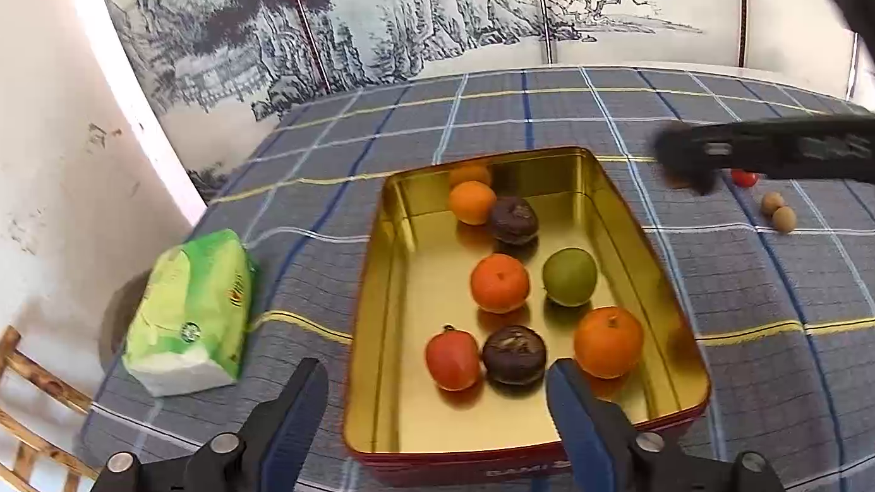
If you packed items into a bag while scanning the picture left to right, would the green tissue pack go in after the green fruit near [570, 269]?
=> No
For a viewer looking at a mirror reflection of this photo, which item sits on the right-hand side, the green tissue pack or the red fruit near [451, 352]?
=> The green tissue pack
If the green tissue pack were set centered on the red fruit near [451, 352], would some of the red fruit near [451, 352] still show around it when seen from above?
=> No
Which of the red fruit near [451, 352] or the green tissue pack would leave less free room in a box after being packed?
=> The green tissue pack
